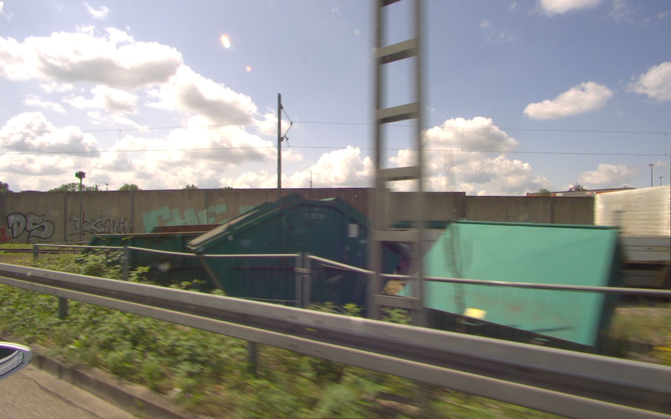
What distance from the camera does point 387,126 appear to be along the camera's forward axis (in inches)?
91.9

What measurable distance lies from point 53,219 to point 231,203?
15.3m

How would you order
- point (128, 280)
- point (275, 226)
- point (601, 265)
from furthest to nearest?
point (128, 280), point (275, 226), point (601, 265)

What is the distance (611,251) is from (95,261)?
7.76m

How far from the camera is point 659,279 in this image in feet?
24.6

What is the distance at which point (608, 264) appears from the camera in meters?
3.16

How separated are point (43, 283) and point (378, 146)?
16.0 ft

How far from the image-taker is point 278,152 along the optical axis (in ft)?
52.9

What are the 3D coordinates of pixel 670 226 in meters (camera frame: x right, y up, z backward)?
(7.34, -0.21, -7.52)

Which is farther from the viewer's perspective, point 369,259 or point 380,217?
point 369,259

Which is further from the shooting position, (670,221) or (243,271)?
(670,221)

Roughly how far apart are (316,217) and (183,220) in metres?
22.2

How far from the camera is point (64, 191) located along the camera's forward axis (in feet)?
87.8

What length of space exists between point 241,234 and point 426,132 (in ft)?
11.0

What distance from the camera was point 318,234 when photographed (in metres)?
5.34

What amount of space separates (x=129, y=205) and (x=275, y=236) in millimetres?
25322

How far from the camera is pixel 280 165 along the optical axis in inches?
640

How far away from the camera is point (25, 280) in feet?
15.7

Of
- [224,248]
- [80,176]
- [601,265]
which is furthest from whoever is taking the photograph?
[80,176]

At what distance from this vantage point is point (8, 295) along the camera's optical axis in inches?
233

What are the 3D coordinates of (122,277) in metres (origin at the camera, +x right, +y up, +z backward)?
(-3.96, -1.09, -6.37)

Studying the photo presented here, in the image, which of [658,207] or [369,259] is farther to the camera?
[658,207]

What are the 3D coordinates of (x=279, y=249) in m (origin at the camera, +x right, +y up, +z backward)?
(-0.83, -0.47, -5.04)
